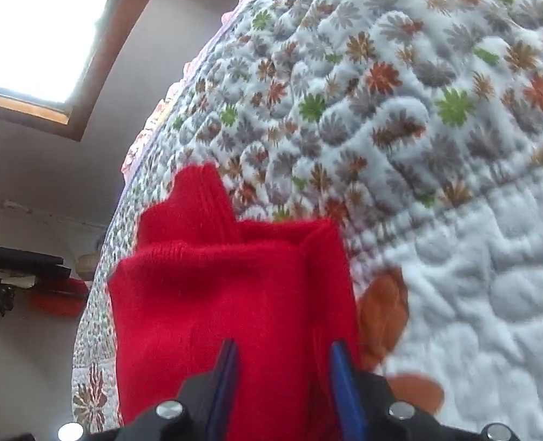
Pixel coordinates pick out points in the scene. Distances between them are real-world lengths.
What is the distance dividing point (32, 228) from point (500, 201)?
10.003 ft

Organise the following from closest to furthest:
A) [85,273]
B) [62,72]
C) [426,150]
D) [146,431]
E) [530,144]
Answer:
[146,431] < [530,144] < [426,150] < [62,72] < [85,273]

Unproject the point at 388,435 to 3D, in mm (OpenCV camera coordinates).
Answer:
(28, 51, 64)

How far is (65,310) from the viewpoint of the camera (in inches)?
83.40

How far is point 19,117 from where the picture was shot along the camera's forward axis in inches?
68.39

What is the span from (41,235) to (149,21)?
192.9 cm

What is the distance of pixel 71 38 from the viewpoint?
4.959 feet

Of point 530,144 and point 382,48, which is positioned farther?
point 382,48

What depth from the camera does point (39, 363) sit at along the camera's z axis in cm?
186.7

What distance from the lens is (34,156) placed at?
2.022 m

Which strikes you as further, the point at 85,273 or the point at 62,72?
the point at 85,273

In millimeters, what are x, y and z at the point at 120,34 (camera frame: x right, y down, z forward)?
(-830, -1061, 1500)

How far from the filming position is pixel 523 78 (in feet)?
0.269

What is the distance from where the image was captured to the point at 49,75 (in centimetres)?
168.0

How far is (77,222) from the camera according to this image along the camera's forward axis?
2.661 metres

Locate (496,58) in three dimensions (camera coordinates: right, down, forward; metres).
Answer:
(0.077, -0.061, 0.087)

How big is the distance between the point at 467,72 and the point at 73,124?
2385 mm

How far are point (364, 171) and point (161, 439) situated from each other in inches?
4.80

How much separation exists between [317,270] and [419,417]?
0.274 feet

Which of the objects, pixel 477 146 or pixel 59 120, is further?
pixel 59 120

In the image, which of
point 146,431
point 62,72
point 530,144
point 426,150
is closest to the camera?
point 146,431

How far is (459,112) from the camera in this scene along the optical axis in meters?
0.102

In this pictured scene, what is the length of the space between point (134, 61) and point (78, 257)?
1725 millimetres
